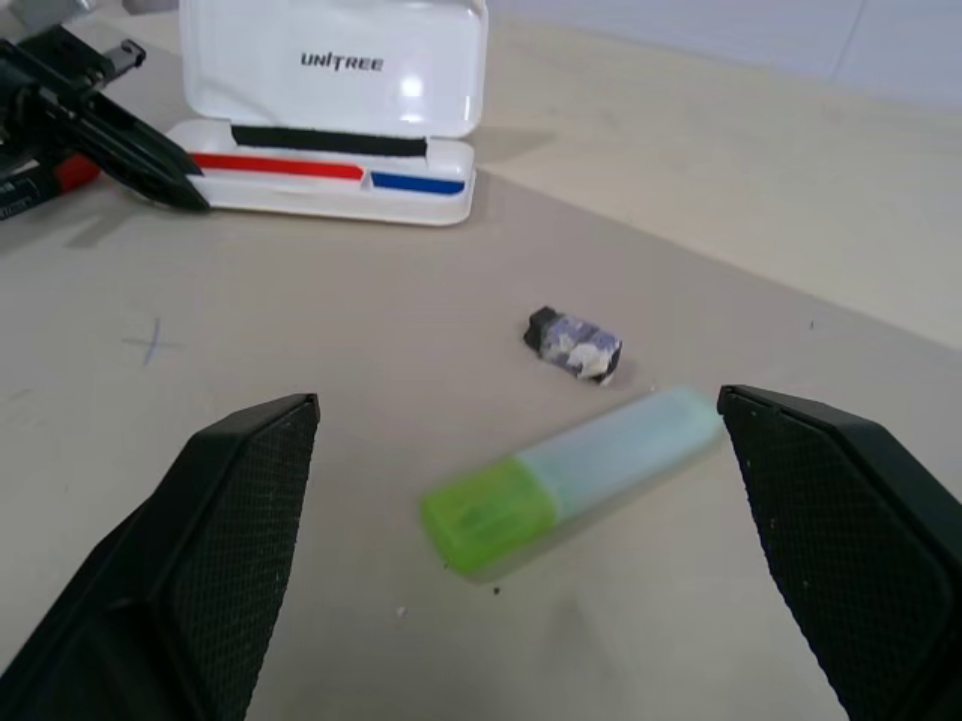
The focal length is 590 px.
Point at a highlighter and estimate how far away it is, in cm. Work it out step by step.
Pixel: (571, 473)
Edge pixels: (553, 436), (590, 510)
Size in the image = sqrt((590 - 553)^2 + (510 - 436)^2) = 83 px
Real size: about 2.8 cm
Distance = focal length * real size / size in the image = 590 * 2.8 / 83 = 19.9 cm
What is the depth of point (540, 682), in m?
0.151
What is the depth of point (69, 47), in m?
0.277
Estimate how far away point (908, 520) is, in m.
0.061
